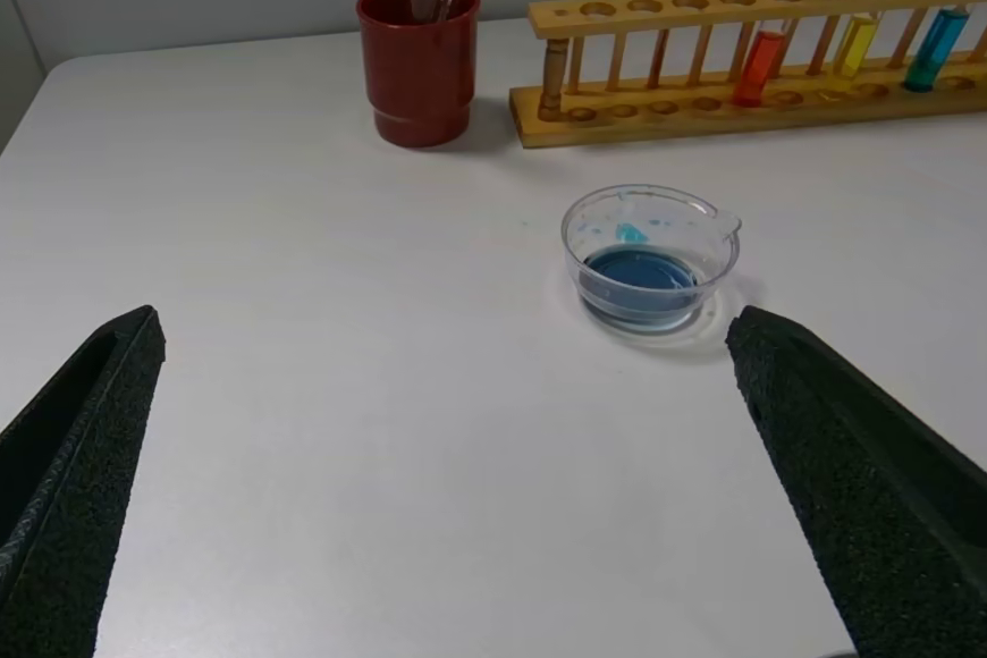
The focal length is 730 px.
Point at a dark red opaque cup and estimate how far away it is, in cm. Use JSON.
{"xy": [419, 53], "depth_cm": 46.7}
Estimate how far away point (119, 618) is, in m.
0.296
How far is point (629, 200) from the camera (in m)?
0.411
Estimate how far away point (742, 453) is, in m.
0.328
